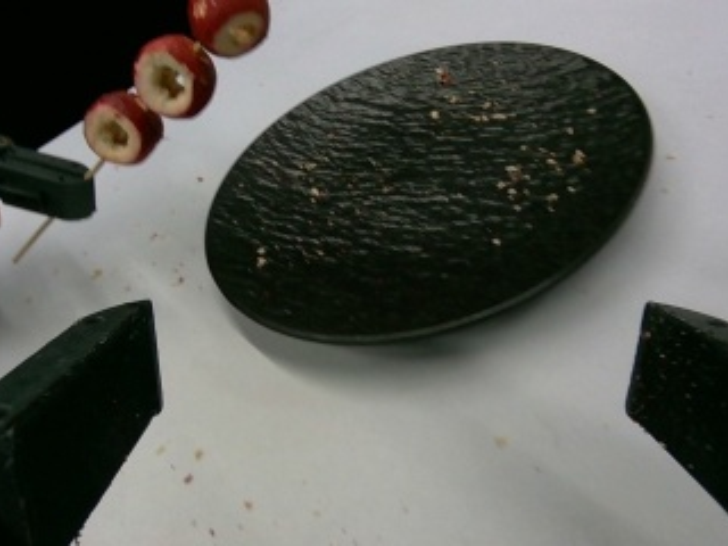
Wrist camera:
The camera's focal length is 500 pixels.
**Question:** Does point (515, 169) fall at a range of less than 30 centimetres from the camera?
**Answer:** Yes

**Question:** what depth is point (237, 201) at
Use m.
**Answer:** 0.265 metres from the camera.

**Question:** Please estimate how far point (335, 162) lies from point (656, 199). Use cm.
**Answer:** roughly 15.6 centimetres

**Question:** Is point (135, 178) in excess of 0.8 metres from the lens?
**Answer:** No

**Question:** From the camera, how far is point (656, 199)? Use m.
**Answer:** I'd say 0.204 metres.

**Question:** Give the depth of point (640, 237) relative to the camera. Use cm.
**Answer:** It's 19.4 centimetres away.

